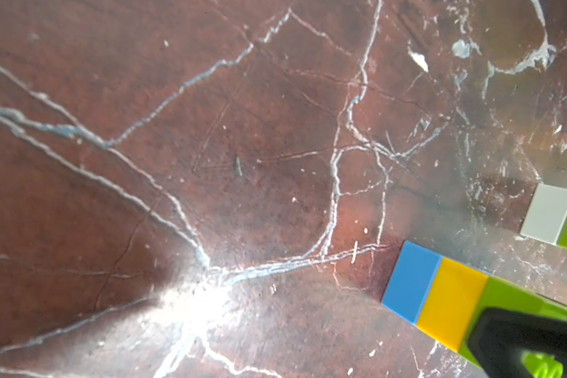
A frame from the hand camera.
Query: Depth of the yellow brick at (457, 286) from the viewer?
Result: 150mm
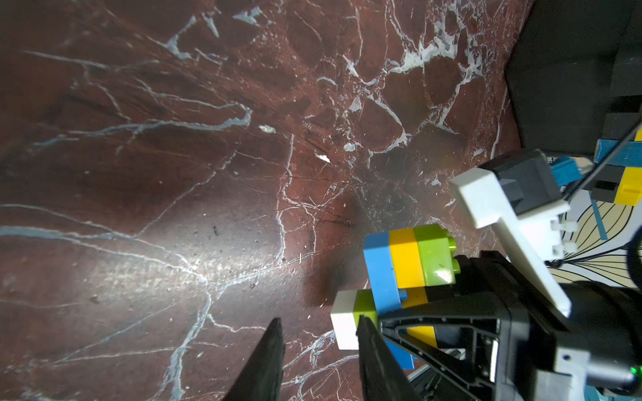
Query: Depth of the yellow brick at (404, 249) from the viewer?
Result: 173mm
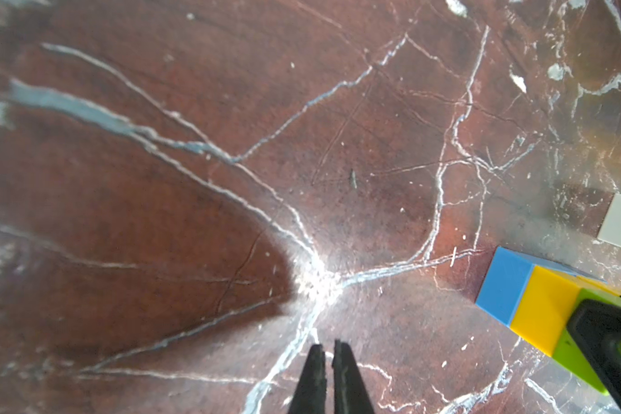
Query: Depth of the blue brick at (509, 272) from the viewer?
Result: 153mm
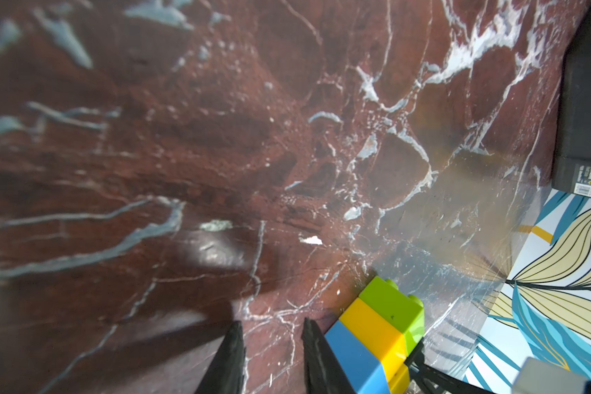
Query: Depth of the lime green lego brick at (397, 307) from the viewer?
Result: 146mm
